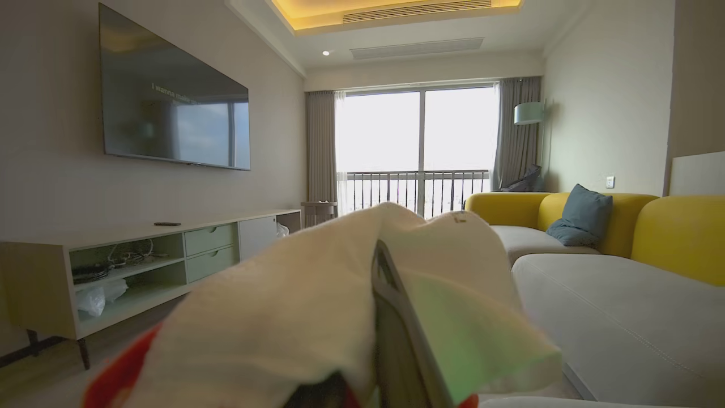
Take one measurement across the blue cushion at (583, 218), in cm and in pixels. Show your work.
True size ≈ 33.8 cm
Edges: (567, 245), (600, 194)
Apparent size = √((600 − 567)² + (245 − 194)²) = 61 px
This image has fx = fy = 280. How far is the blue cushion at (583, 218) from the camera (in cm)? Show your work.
Distance from the camera = focal length × true size ÷ apparent size = 280 × 33.8 ÷ 61 = 155.1 cm
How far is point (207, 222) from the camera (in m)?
1.603
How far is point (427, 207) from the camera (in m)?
3.718
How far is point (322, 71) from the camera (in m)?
3.696
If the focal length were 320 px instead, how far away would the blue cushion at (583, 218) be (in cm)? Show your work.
Distance from the camera = focal length × true size ÷ apparent size = 320 × 33.8 ÷ 61 = 177.3 cm
